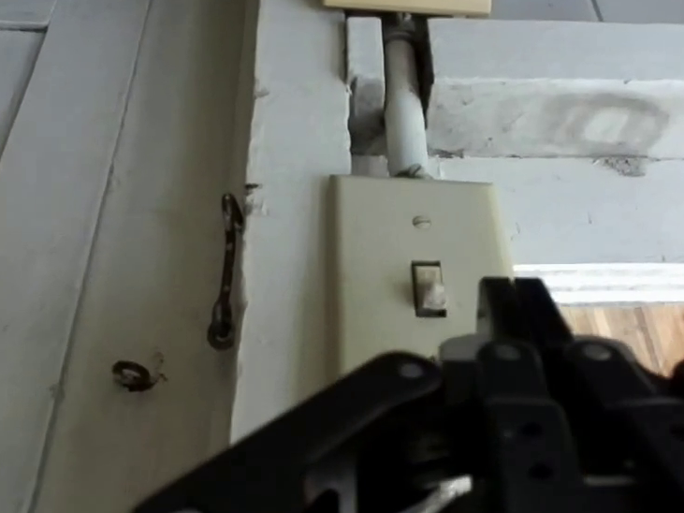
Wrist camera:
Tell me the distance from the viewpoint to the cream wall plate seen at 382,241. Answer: 25.4 cm.
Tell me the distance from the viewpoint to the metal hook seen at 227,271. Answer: 26.5 cm.
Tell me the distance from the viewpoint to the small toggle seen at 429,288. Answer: 23.5 cm.
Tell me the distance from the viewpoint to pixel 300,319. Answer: 24.1 cm.
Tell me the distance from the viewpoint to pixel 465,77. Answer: 31.2 cm.
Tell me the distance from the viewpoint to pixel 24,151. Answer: 35.6 cm.
